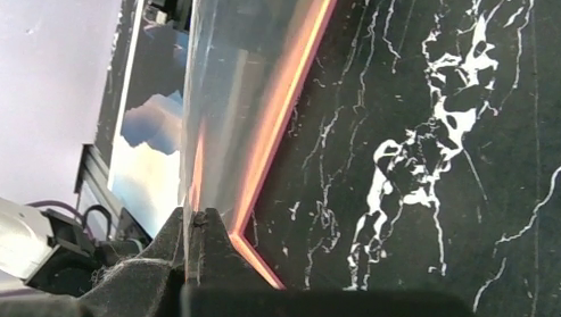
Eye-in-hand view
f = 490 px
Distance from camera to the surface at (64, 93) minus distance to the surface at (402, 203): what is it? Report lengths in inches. 17.2 in
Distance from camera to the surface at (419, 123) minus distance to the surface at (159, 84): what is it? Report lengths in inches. -11.5 in
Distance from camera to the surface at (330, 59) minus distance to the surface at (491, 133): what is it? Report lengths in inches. 3.9 in
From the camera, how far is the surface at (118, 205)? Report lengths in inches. 27.1 in
